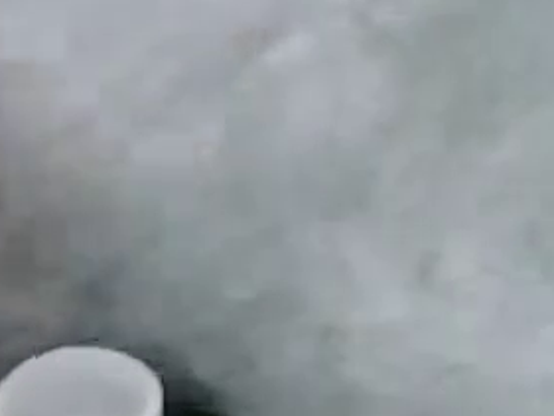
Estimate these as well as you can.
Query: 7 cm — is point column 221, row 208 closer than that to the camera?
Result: no
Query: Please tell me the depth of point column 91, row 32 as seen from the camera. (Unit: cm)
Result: 10.1 cm
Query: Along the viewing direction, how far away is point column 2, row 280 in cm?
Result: 11.4 cm
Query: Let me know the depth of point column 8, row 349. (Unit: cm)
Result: 11.9 cm
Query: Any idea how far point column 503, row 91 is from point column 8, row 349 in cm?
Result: 7.0 cm
